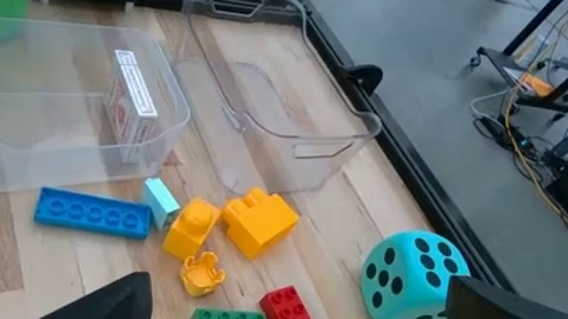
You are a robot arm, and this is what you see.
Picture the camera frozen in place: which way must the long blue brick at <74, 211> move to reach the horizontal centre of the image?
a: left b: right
b

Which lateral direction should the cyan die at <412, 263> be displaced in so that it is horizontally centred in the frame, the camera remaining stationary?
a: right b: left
b

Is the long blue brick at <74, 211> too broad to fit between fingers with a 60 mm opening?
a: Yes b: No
b

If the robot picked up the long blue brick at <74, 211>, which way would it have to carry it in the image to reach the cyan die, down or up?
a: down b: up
a

